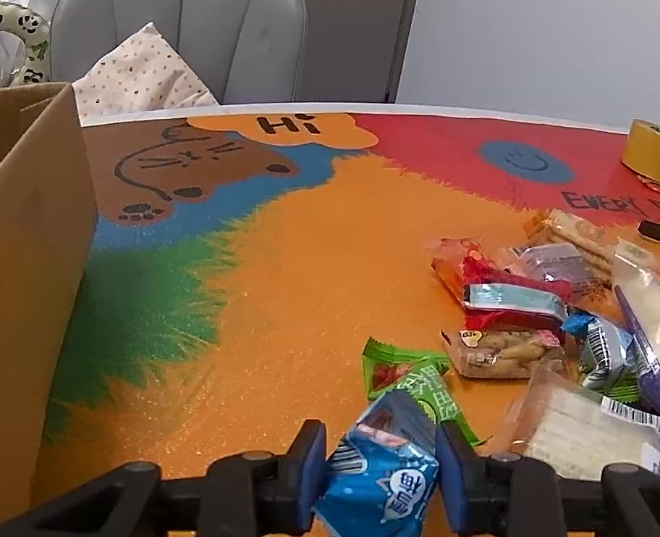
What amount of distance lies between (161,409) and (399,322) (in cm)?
12.4

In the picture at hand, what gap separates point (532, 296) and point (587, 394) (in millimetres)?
60

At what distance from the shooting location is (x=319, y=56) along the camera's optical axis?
1889mm

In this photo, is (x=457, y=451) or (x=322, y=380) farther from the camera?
(x=322, y=380)

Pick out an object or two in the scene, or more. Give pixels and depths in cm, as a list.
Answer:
- round counter (316,256): 30.5 cm

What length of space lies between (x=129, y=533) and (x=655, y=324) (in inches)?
10.11

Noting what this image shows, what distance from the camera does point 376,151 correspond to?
44.1cm

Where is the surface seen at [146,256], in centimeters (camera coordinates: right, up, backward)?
(-10.2, 0.8, -28.9)

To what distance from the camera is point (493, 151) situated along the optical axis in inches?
18.99

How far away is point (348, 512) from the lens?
0.399 ft

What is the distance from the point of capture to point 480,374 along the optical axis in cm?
23.3

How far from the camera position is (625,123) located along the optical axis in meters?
0.987

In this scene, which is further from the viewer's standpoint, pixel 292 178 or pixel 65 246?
pixel 292 178

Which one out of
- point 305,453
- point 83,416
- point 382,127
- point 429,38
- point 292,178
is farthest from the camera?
point 429,38

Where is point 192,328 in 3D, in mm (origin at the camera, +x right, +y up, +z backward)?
(-64, -27, -246)

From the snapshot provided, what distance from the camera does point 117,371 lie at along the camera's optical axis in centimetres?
21.9

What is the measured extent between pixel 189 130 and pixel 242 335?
25.0cm

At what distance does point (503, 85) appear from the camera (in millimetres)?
1394
